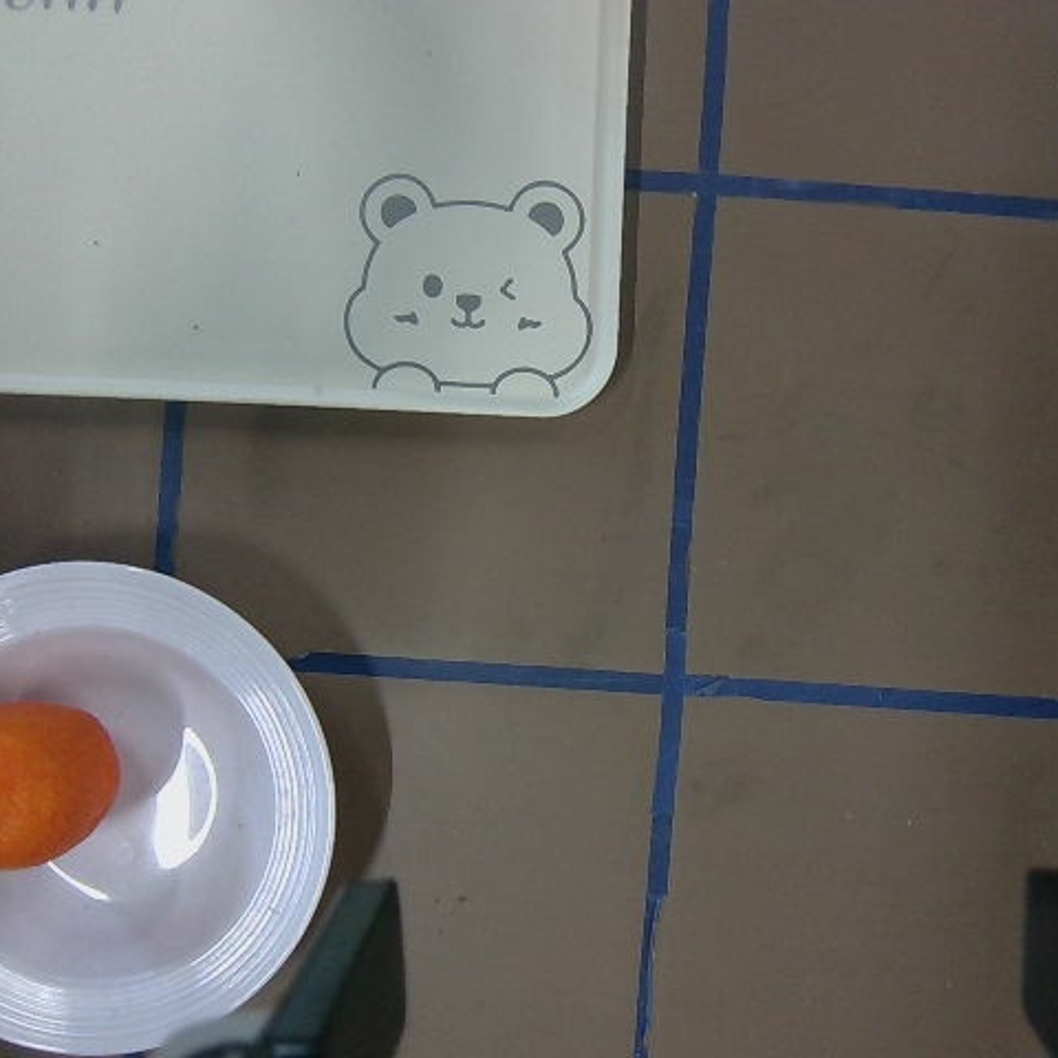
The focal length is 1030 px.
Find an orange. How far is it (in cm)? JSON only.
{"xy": [20, 772], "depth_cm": 42.6}
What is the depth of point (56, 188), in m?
0.485
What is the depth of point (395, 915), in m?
0.146
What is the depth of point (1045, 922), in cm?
13.9
